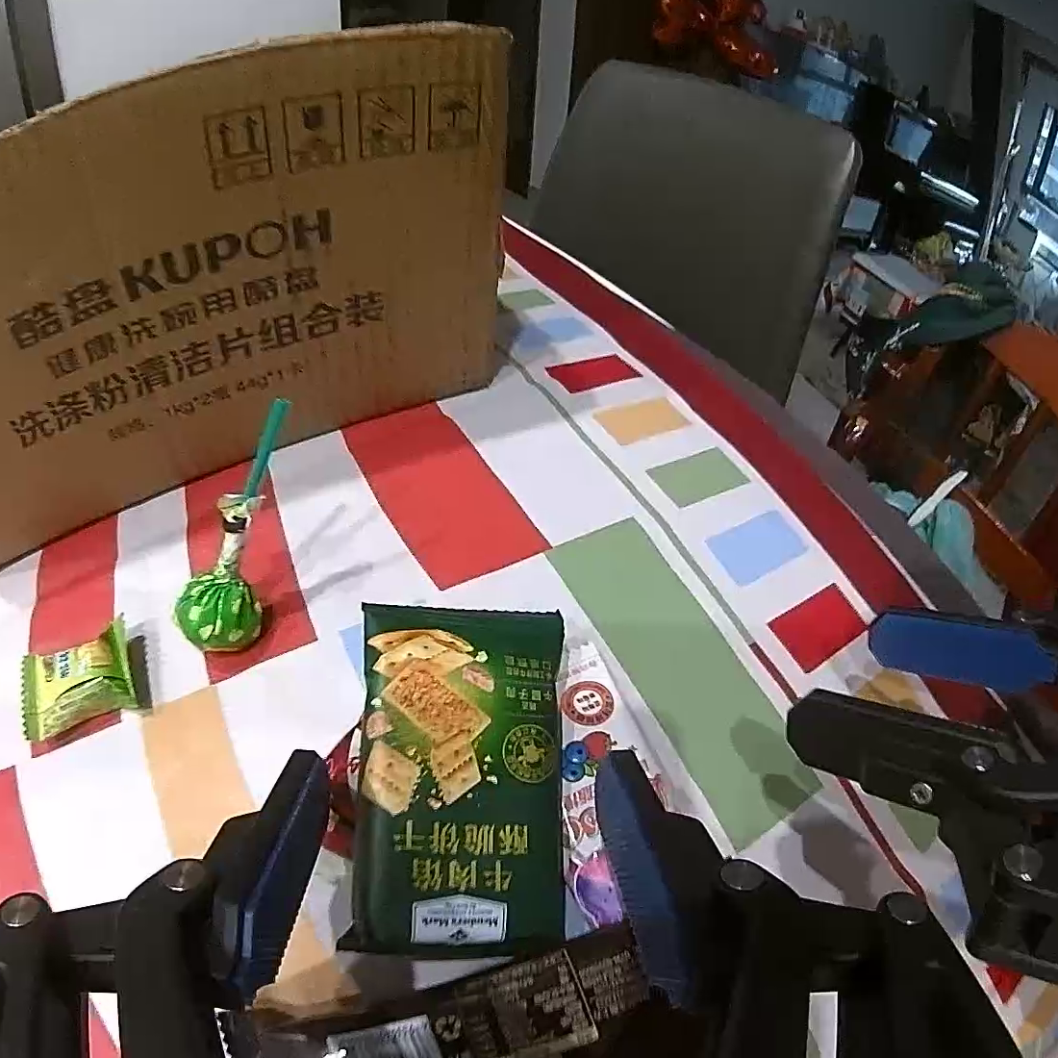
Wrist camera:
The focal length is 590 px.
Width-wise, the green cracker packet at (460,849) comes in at 1.8in.
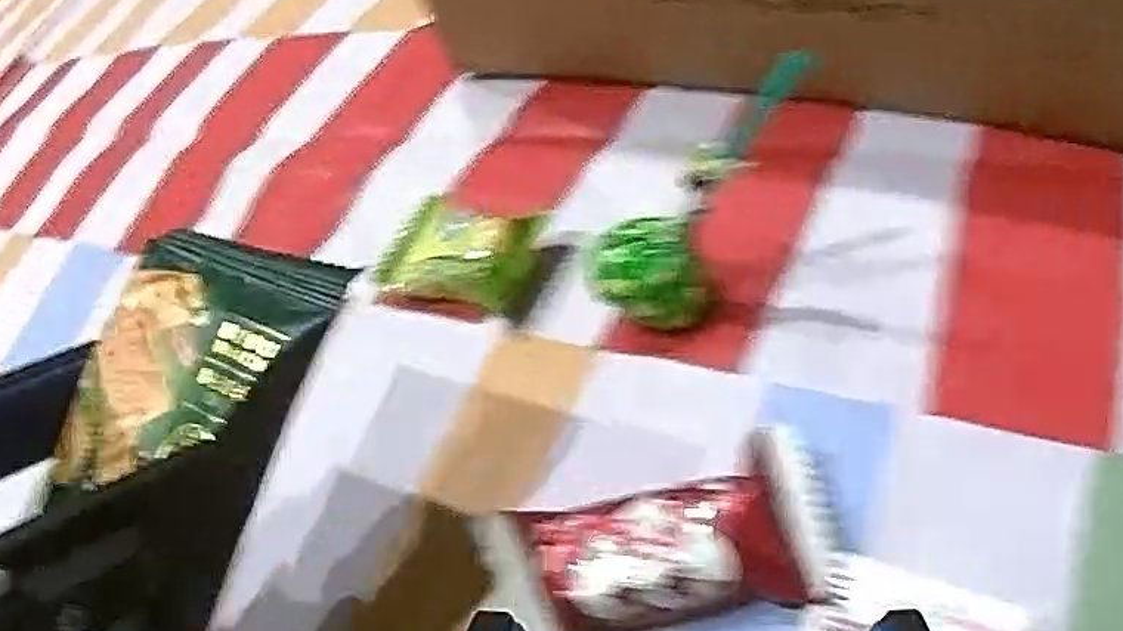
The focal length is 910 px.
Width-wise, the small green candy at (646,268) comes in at 1.0in.
